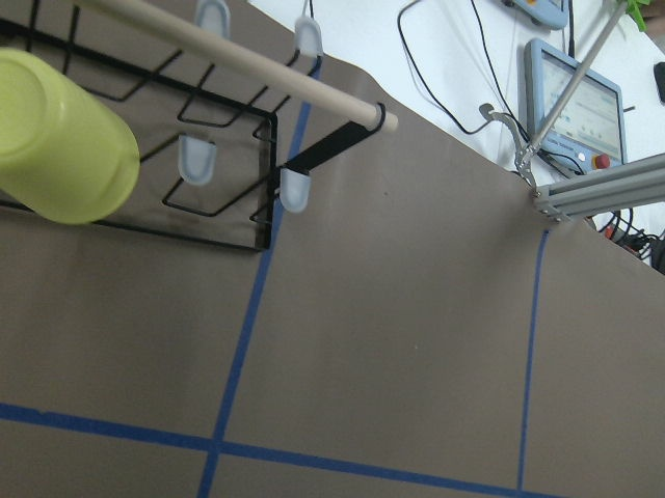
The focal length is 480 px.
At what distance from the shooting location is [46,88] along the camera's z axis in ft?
0.710

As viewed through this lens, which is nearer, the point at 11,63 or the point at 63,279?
the point at 11,63

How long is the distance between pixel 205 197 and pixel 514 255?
1.390 ft

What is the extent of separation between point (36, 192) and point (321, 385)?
1.007ft

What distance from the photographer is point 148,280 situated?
1.288ft

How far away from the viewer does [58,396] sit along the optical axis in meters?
0.350

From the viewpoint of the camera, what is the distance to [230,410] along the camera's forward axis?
41.6 centimetres

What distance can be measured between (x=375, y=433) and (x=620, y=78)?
1.023 meters

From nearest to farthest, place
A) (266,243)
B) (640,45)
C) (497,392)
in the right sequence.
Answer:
1. (266,243)
2. (497,392)
3. (640,45)

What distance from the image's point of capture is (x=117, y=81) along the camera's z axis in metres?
0.397

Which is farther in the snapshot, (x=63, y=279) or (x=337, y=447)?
(x=337, y=447)

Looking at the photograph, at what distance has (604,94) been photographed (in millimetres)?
983

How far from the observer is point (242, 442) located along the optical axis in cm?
41.8

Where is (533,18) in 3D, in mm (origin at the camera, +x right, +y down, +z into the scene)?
(389, -452, 931)

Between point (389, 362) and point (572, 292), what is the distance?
0.354 meters

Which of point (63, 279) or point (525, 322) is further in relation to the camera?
point (525, 322)

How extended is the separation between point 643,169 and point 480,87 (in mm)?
334

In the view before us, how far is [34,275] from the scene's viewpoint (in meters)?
0.351

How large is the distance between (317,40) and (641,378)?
2.537 ft

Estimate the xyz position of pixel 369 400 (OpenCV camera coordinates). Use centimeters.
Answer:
(3.8, 15.4, 49.3)

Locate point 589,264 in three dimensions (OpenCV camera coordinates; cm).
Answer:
(39.5, 2.0, 74.1)

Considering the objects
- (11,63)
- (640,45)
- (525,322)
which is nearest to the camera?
(11,63)

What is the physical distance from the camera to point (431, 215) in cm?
57.4
